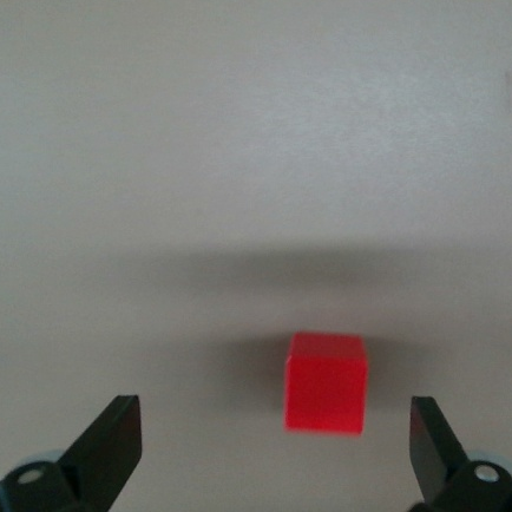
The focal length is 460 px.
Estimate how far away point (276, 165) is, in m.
0.320
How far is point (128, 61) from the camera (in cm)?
31.9
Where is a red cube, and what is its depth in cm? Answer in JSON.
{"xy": [325, 382], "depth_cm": 27.5}
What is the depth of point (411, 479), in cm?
33.5
